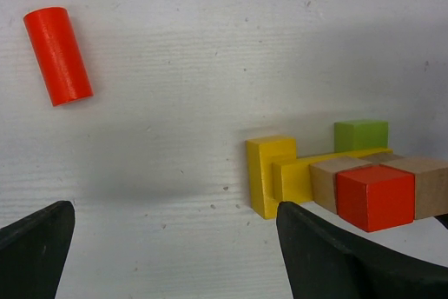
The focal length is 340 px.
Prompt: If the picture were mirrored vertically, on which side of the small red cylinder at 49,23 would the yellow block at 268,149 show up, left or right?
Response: Right

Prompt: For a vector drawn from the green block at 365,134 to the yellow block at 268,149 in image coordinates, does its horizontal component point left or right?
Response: Left

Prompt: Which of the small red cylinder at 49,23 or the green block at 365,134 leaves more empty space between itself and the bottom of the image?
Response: The small red cylinder

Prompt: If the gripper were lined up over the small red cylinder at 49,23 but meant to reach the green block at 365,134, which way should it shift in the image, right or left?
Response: Right

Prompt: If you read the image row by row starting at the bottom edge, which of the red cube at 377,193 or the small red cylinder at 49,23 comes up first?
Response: The red cube

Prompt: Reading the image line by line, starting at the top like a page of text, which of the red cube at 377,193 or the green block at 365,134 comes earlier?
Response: The green block

